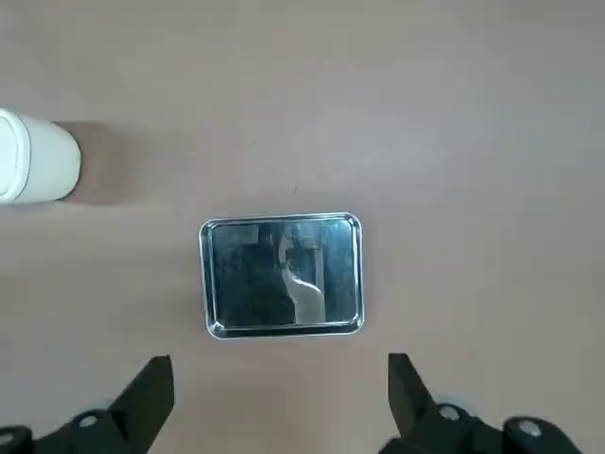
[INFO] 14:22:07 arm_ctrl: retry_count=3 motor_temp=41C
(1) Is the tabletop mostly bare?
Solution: Yes, most of the surface is empty.
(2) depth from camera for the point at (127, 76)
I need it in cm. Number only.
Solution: 59.7
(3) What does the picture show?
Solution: A shiny rectangular metal tray lies on a plain beige-grey surface, with a white rounded object at the left edge and two black gripper fingers at the bottom.
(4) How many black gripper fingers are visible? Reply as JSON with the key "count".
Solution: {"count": 2}
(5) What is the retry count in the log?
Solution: The retry count is 3.
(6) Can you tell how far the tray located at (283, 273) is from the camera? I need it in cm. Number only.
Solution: 61.5
